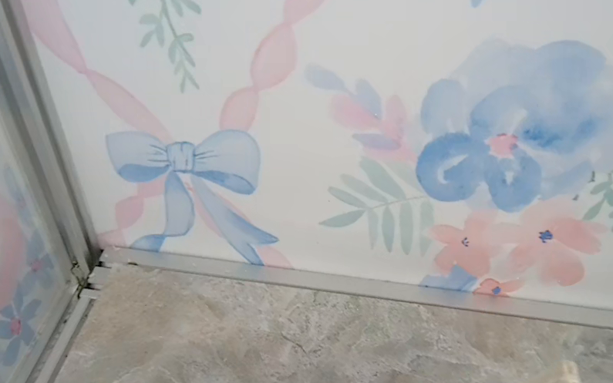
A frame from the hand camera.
The picture puts pixel 245,229 at a depth of 50.7 centimeters.
Pixel 38,169 lies at a distance from pixel 375,322 of about 32.7 centimeters.
From where the picture was taken, pixel 274,330 is about 44.3 centimeters away.
The distance from the camera to pixel 375,322 is 45.5 centimeters.
A straight line from pixel 290,364 to pixel 500,82 would be 25.7 centimeters long.
Pixel 500,82 sits 40.2 centimeters from the camera.
